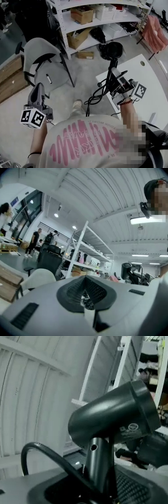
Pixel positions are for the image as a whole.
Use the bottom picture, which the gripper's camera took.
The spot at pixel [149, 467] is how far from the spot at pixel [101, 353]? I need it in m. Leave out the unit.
3.41
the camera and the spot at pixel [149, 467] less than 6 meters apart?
yes
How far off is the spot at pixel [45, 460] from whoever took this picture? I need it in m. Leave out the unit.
2.37
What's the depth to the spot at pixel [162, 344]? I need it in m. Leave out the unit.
0.61
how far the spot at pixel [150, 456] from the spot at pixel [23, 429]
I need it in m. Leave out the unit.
2.22
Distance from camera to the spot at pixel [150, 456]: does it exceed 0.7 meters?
yes
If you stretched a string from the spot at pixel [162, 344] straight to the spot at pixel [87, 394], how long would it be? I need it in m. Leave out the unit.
1.10
